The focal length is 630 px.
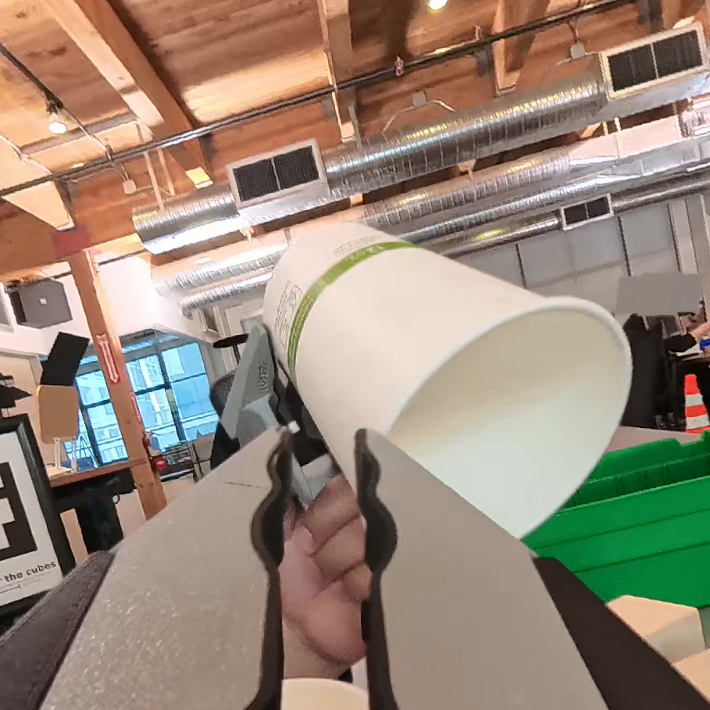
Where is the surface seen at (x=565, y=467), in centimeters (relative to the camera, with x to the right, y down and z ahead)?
(6.5, 3.7, 19.5)

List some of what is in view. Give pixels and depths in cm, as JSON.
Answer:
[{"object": "white paper cup", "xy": [437, 368], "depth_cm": 15.2}]

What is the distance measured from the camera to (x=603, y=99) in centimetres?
498.2

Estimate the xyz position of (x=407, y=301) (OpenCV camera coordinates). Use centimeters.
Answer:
(1.4, -1.1, 17.9)

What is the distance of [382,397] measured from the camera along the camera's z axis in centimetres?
15.7

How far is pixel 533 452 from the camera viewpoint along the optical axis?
0.651 ft

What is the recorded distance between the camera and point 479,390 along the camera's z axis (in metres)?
0.20

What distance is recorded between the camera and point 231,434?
0.28 meters

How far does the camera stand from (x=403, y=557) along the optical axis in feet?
0.30

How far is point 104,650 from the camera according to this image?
71 millimetres

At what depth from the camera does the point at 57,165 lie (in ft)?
17.12
